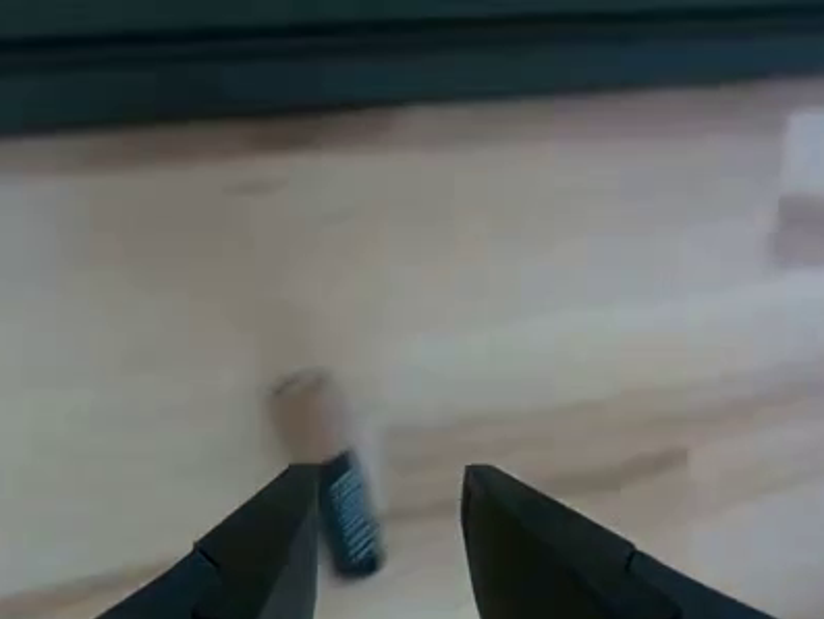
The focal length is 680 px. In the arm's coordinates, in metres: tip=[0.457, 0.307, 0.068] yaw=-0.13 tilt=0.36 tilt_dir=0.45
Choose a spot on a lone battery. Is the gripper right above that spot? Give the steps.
Lone battery: at (337, 468)
Where the gripper would land: (313, 438)
Gap right in the image ~ 0.005 m
Gap up in the image ~ -0.007 m
Image right, in the arm's axes = (cos(yaw), sin(yaw)) = (cos(-0.13), sin(-0.13)) = (0.992, -0.130)
Image up, in the arm's axes = (-sin(yaw), cos(yaw)) = (0.130, 0.992)
Move = gap right * image right + gap up * image up = 0.005 * (0.992, -0.130) + (-0.007) * (0.130, 0.992) = (0.004, -0.008) m
Target = tip + move = (0.457, 0.307) + (0.004, -0.008) = (0.461, 0.299) m
Length of the move = sqrt(0.004**2 + (-0.008)**2) = 0.009 m
Lined up (within 0.02 m)? 0.009 < 0.02, so yes
